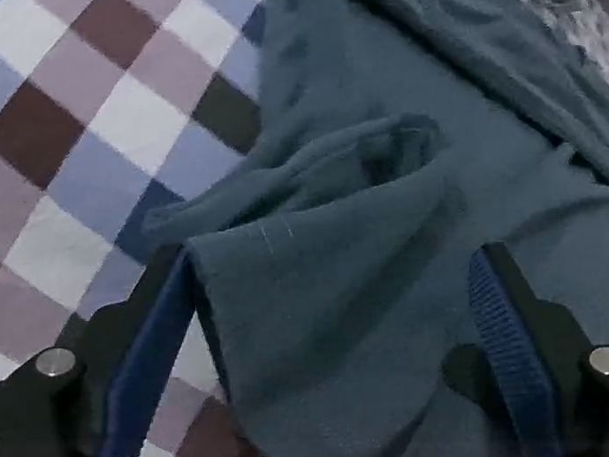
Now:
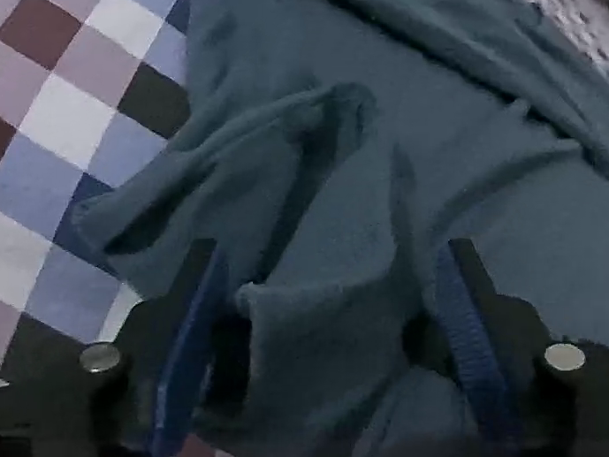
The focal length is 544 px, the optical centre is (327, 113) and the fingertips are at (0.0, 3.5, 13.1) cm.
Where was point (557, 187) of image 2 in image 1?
[594, 232]
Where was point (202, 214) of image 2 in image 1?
[281, 233]
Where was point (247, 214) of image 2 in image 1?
[323, 237]
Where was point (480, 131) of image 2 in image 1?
[529, 172]
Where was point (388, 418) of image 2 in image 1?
[427, 443]
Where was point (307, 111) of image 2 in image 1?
[378, 139]
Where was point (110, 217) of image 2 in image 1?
[188, 227]
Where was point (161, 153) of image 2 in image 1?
[238, 167]
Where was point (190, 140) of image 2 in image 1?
[271, 157]
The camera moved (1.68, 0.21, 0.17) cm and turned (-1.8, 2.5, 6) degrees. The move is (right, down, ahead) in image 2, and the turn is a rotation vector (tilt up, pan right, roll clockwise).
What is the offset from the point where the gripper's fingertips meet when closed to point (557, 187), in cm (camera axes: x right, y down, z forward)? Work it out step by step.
Match in image 1: (594, 232)
Lens distortion: too large to triangulate
Depth ≈ 28.5 cm
Right of the camera ≈ 13.0 cm
Down from the camera ≈ 4.2 cm
Offset = (right, down, depth) - fingertips = (13.0, 4.2, 28.5) - (0.0, 3.5, 13.1) = (13.0, 0.7, 15.4) cm
Between the fingers? no
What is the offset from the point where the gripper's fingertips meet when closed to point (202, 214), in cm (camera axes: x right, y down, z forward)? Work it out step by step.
Match in image 1: (281, 233)
Lens distortion: small
Without the rotation = (281, 233) rotated by (1.8, -2.5, -6) degrees = (269, 221)
Shift in x = 269 - 202 = 67 px
Pixels from centre = 269 - 327 = -58 px
Depth = (focal length × move right - pixels from centre × move ahead) / shift = (544 × 1.68 - (-58) × 0.17) / 67 = (913.92 - (-9.86)) / 67 = 923.78 / 67 = 13.8 cm
Right of the camera = (x - centre x) × depth / focal length = (202 - 327) × 13.8 / 544 = -3.2 cm
Down from the camera = (y - centre y) × depth / focal length = (214 - 113) × 13.8 / 544 = 2.6 cm
Offset = (right, down, depth) - fingertips = (-3.2, 2.6, 13.8) - (0.0, 3.5, 13.1) = (-3.2, -0.9, 0.7) cm
Between the fingers? maybe
